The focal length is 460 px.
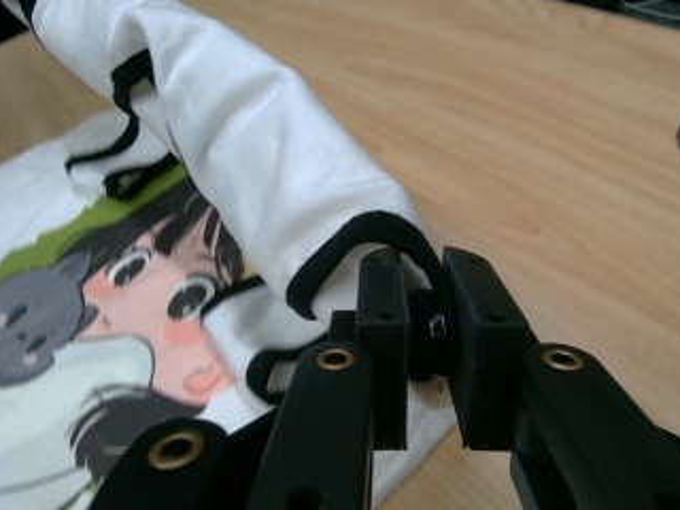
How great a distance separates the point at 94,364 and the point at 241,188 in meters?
0.128

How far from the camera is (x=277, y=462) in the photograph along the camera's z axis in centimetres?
5.1

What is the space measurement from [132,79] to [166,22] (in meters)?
0.025

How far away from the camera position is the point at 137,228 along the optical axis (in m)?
0.255

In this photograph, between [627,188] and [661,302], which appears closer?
[661,302]

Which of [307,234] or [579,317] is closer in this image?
[307,234]

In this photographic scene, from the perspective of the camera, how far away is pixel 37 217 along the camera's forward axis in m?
0.278

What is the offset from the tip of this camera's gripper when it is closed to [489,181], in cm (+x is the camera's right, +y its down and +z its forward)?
(5.7, -4.3, 11.4)

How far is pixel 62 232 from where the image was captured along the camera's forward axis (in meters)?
0.266

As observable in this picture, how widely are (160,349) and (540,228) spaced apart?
17.5 cm

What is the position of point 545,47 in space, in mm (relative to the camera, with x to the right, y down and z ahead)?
(132, -133, 285)

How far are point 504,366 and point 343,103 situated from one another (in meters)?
0.249

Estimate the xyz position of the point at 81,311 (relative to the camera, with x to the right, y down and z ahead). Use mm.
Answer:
(-121, 27, 227)

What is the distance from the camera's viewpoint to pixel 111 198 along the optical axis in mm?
275

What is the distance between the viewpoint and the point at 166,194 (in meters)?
0.267

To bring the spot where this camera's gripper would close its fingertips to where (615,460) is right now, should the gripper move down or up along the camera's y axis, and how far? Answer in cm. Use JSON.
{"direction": "down", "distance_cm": 1.6}

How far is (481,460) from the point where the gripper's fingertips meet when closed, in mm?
80

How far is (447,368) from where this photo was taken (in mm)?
85

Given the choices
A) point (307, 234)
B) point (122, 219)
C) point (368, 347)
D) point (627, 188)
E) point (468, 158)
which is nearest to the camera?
point (368, 347)

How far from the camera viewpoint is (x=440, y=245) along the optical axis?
208mm

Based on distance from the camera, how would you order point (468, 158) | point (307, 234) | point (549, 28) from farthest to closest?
point (549, 28), point (468, 158), point (307, 234)

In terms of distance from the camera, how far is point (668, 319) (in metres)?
0.164

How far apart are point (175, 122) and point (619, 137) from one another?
0.210 metres

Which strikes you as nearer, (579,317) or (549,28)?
(579,317)

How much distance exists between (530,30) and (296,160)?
10.44 inches

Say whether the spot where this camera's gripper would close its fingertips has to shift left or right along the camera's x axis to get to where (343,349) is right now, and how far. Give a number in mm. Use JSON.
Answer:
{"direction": "left", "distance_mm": 17}

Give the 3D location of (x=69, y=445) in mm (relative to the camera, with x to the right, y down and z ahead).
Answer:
(-104, 73, 186)
